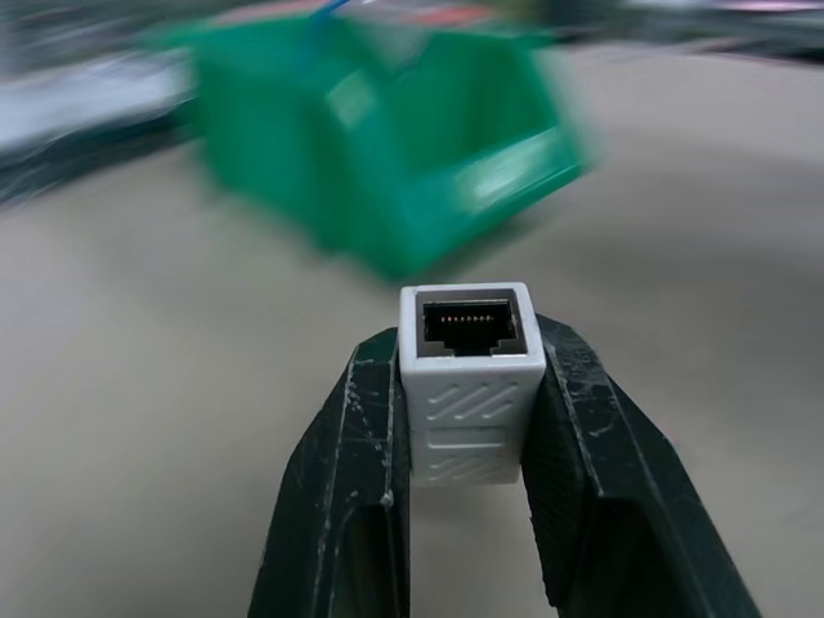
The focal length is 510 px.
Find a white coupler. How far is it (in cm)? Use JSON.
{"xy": [468, 380], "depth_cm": 7.4}
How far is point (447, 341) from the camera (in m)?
0.083
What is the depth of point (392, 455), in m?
0.063
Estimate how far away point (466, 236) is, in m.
0.190
